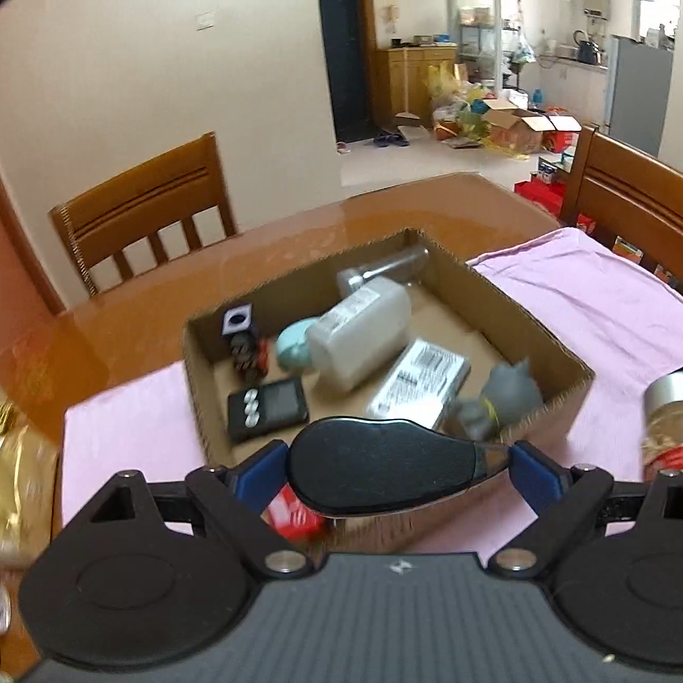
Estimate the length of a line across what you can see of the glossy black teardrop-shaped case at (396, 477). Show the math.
Physical size ~ 3.3 cm
Opposite edges: (395, 512), (399, 419)
Size in the image = sqrt((399 - 395)**2 + (512 - 419)**2) = 93 px
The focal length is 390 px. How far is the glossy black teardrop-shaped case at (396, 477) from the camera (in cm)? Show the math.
Distance from the camera = focal length * physical size / size in the image = 390 * 3.3 / 93 = 13.8 cm
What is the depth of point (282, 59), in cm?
144.7
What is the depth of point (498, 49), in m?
2.906
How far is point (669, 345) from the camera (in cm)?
35.0
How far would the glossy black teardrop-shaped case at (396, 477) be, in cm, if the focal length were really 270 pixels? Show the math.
Distance from the camera = focal length * physical size / size in the image = 270 * 3.3 / 93 = 9.6 cm
